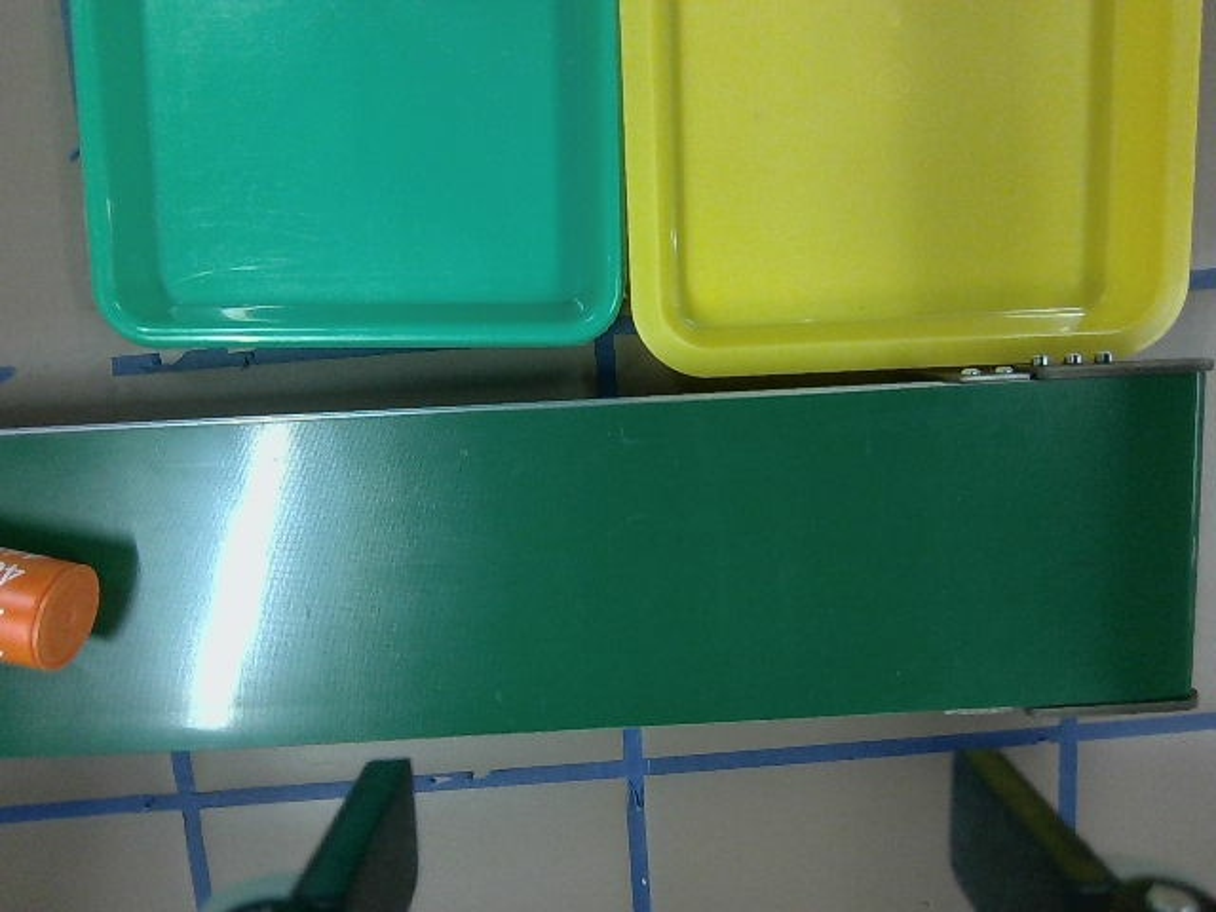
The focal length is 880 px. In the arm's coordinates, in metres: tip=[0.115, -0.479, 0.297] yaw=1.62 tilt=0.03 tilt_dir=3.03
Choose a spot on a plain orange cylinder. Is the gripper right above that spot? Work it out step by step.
Plain orange cylinder: pixel (48, 597)
Where the gripper would land: (638, 541)
Error right in the image ≈ -0.249 m
Error up in the image ≈ -0.014 m
Image right, in the arm's axes = (cos(yaw), sin(yaw)) = (cos(1.62), sin(1.62)) = (-0.049, 0.999)
Image up, in the arm's axes = (-sin(yaw), cos(yaw)) = (-0.999, -0.049)
Move = error right * image right + error up * image up = -0.249 * (-0.049, 0.999) + (-0.014) * (-0.999, -0.049) = (0.026, -0.248) m
Target = tip + move = (0.115, -0.479) + (0.026, -0.248) = (0.141, -0.727) m
Length of the move = sqrt(0.026^2 + (-0.248)^2) = 0.249 m
Lined up (within 0.02 m)? 0.249 >= 0.02, so no
